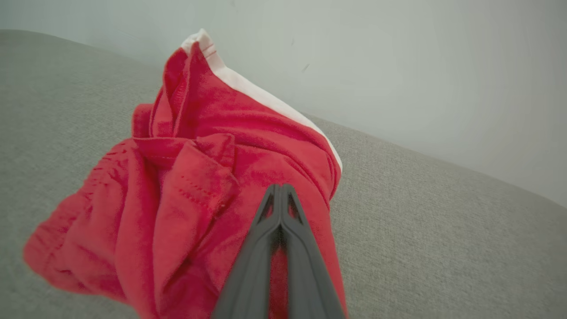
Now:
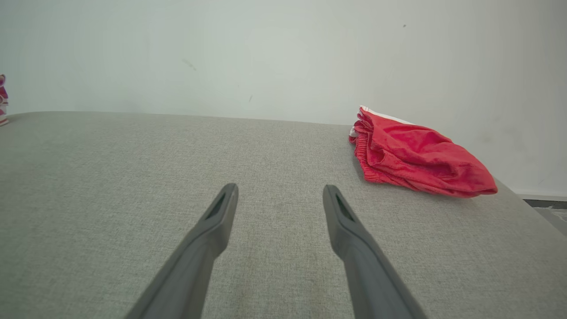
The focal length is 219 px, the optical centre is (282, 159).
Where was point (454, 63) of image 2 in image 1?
out of view
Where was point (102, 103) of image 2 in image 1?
[109, 26]
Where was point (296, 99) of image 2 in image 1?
[367, 94]
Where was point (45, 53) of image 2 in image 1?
out of view
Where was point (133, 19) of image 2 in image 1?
out of view
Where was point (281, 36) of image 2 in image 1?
out of view
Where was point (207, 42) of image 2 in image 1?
out of view
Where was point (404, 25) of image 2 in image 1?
out of view
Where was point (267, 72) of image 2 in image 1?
[337, 40]
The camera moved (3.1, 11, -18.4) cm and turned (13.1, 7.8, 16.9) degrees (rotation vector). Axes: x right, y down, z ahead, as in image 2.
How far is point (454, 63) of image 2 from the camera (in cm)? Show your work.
In image 1: out of view, so can't triangulate
Estimated depth ≈ 54.0 cm
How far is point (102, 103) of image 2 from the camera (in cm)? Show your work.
In image 1: (109, 26)
Lens distortion: too large to triangulate
Estimated depth ≈ 63.4 cm
